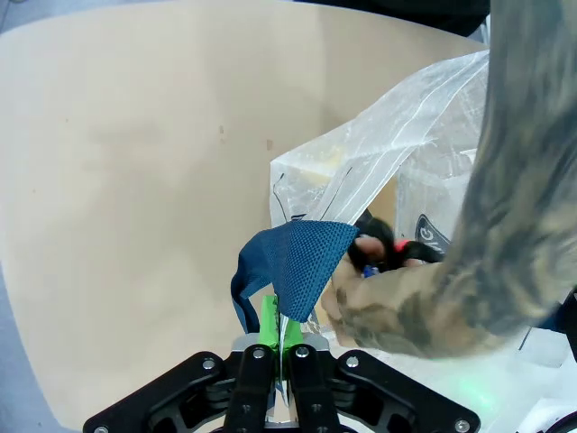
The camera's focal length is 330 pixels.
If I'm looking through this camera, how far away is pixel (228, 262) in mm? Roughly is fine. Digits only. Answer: 394
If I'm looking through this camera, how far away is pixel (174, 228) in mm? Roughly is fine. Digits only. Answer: 374
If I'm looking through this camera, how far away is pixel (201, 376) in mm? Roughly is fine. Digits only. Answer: 92
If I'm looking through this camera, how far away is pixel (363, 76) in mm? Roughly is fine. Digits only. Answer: 414
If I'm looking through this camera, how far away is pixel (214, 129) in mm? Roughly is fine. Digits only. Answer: 376
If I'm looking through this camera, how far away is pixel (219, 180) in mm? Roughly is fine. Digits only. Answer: 383
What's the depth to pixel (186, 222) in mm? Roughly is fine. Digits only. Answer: 377
